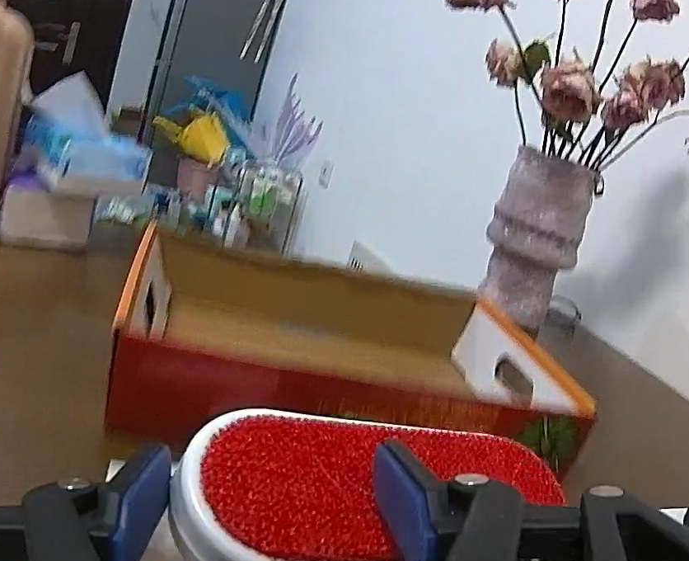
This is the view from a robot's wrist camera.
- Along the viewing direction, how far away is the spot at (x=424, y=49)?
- 164.2 cm
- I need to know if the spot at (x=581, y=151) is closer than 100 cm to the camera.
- yes
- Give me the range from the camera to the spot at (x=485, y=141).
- 135.2 cm
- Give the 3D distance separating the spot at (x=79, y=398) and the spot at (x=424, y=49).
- 152.8 cm
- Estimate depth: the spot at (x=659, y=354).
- 83.2 cm
